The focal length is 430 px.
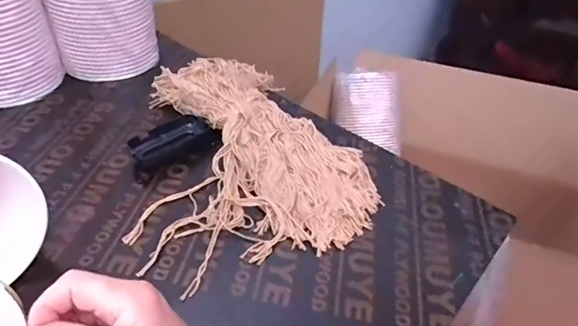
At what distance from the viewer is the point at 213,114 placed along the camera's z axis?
612 millimetres

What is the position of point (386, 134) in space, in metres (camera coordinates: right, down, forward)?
(0.257, -0.074, 1.134)

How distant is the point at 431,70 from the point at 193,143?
76.2 cm

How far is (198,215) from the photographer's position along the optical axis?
50.3 centimetres

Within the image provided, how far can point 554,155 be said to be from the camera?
1.033 meters

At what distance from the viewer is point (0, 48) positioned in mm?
625

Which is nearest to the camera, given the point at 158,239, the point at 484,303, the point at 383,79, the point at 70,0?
the point at 158,239

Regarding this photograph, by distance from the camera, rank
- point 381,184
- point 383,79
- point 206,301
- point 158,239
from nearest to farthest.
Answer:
1. point 206,301
2. point 158,239
3. point 381,184
4. point 383,79

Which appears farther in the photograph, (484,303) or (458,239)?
(484,303)

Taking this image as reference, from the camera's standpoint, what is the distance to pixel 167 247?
473 millimetres

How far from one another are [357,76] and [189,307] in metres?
0.823

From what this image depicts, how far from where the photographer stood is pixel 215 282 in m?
0.443

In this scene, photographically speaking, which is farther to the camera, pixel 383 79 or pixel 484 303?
pixel 383 79

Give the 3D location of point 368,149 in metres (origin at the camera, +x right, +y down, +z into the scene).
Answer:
(0.114, -0.019, 0.619)

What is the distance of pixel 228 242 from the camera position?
0.483m

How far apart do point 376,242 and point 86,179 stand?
1.205ft

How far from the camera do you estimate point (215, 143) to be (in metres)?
0.608

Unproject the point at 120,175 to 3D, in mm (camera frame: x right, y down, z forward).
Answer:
(-219, 17, 559)

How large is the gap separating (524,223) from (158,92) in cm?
105.8

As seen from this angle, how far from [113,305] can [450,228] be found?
38.4cm

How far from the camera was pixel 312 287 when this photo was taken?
0.446 metres

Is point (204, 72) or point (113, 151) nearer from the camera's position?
point (113, 151)

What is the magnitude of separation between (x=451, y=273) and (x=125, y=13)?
0.605 metres
